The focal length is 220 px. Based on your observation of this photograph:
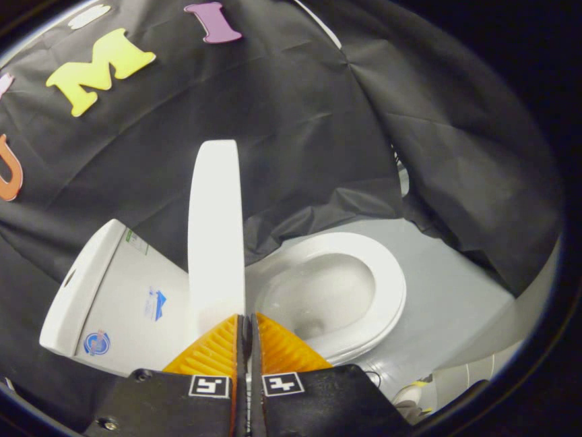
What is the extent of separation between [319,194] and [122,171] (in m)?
0.924

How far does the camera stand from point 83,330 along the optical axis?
6.09 inches

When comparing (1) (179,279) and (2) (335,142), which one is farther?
(2) (335,142)

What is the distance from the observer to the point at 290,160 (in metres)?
0.970

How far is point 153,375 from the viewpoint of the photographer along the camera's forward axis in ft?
0.155

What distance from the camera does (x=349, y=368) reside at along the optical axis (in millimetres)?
67

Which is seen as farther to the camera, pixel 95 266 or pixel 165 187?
pixel 165 187

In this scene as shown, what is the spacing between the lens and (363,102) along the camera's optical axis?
2.485ft

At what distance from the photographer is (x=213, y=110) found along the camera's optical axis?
2.246 ft

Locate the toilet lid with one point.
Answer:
[215,234]

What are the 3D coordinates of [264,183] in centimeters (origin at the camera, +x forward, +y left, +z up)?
(97.7, 11.7, 18.2)

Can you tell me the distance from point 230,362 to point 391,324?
0.353 meters

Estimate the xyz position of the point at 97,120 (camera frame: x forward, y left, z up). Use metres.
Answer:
(0.454, 0.650, 0.433)

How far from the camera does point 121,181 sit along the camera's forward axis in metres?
0.643

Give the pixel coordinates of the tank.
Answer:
(116, 301)

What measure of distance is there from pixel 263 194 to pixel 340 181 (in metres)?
0.409

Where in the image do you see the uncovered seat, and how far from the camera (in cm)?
(378, 281), 39.2 cm

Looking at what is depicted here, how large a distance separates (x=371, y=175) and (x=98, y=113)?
1.247m

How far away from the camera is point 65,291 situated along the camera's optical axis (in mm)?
183

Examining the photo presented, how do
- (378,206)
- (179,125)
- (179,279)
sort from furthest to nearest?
(378,206) > (179,125) > (179,279)
